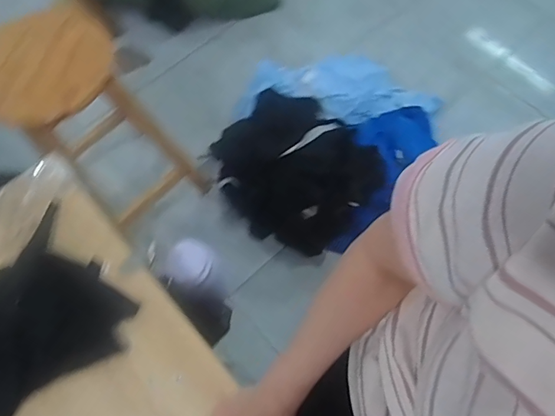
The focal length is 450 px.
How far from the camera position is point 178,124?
152.9 centimetres

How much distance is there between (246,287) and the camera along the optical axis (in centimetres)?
131.4

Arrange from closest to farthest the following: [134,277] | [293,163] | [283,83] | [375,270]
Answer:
[375,270], [134,277], [293,163], [283,83]

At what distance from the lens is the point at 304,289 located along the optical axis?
1322mm

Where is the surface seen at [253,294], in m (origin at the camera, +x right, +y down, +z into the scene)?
(-0.069, 0.252, 1.311)

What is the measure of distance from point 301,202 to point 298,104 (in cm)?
28.9

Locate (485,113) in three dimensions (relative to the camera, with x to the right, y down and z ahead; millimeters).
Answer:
(744, -339, 1614)

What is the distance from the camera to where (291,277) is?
1337 millimetres

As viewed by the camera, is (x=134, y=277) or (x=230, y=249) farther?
(x=230, y=249)

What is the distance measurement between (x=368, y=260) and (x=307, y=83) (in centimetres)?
104.8

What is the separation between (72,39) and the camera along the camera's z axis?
85.4 centimetres

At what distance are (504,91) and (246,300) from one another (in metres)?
1.130

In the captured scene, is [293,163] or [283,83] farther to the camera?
[283,83]

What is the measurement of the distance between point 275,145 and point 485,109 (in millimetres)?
842

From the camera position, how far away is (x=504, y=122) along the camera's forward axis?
62.87 inches

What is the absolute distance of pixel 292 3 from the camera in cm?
159.8

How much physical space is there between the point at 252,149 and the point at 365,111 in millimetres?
378

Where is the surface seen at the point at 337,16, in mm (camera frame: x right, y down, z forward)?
(212, -678, 1591)

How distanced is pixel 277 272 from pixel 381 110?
59.3 cm

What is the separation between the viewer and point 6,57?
2.660 ft

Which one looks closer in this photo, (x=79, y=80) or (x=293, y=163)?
(x=79, y=80)

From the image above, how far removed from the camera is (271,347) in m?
1.258

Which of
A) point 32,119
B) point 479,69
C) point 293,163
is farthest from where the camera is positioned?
point 479,69
